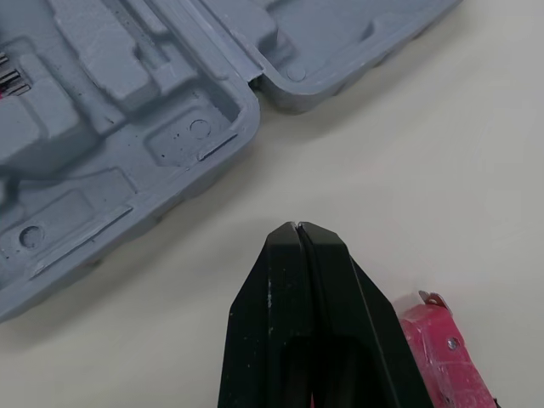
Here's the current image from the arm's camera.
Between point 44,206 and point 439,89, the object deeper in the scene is point 439,89.
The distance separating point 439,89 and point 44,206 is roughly 164 mm.
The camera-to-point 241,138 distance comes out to 109 mm.
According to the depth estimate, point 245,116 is 113 mm from the camera.
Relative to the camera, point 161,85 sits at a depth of 120 mm.
